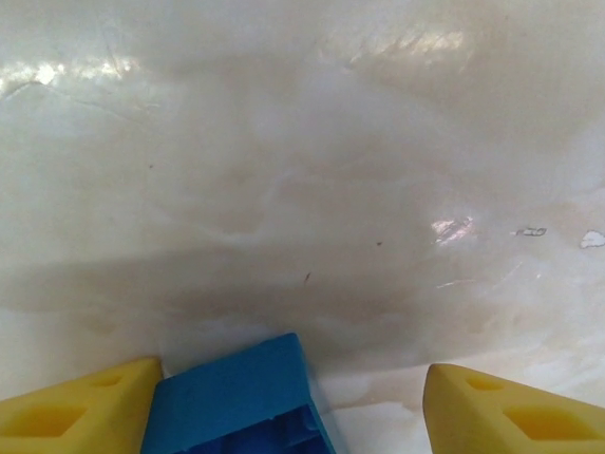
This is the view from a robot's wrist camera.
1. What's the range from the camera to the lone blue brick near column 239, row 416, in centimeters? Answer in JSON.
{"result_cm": 7.5}
